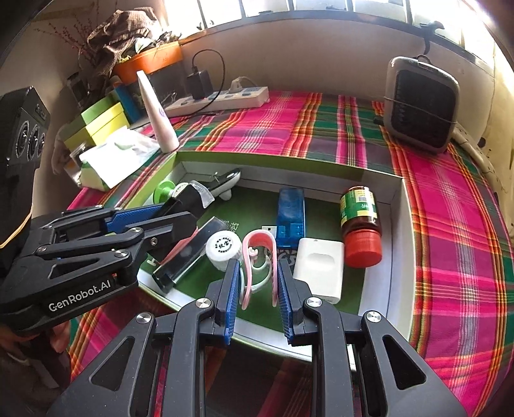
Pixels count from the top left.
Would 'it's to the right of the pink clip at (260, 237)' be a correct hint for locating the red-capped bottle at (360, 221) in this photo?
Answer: yes
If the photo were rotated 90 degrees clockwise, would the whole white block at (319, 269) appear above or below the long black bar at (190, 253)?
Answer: below
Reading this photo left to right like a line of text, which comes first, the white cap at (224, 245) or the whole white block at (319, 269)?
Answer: the white cap
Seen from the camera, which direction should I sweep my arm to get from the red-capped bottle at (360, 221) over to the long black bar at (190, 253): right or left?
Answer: left
